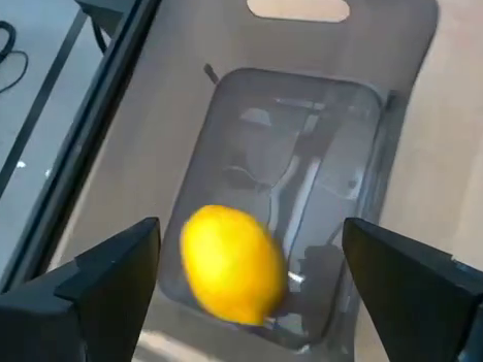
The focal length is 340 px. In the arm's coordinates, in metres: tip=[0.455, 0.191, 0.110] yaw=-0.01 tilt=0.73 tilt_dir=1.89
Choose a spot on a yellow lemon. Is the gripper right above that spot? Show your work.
Yellow lemon: at (232, 264)
Spot straight below the gripper: (287, 263)
Offset right in the picture ≈ -0.019 m
Offset up in the picture ≈ -0.004 m
Picture right, in the arm's axes = (cos(yaw), sin(yaw)) = (cos(-0.01), sin(-0.01)) = (1.000, -0.010)
Picture up, in the arm's axes = (-sin(yaw), cos(yaw)) = (0.010, 1.000)
Move = offset right × picture right + offset up × picture up = -0.019 × (1.000, -0.010) + (-0.004) × (0.010, 1.000) = (-0.019, -0.004) m
Goal = tip + move = (0.455, 0.191) + (-0.019, -0.004) = (0.436, 0.187) m
Length of the move = √((-0.019)² + (-0.004)²) = 0.019 m
Lined up (within 0.02 m)? 0.019 < 0.02, so yes
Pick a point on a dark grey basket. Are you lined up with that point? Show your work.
Dark grey basket: at (306, 145)
Spot straight below the gripper: (287, 263)
Offset right in the picture ≈ 0.016 m
Offset up in the picture ≈ 0.073 m
Picture right, in the arm's axes = (cos(yaw), sin(yaw)) = (cos(-0.01), sin(-0.01)) = (1.000, -0.010)
Picture up, in the arm's axes = (-sin(yaw), cos(yaw)) = (0.010, 1.000)
Move = offset right × picture right + offset up × picture up = 0.016 × (1.000, -0.010) + 0.073 × (0.010, 1.000) = (0.017, 0.073) m
Goal = tip + move = (0.455, 0.191) + (0.017, 0.073) = (0.472, 0.264) m
Length of the move = √(0.017² + 0.073²) = 0.075 m
Lined up (within 0.02 m)? 0.075 ≥ 0.02, so no
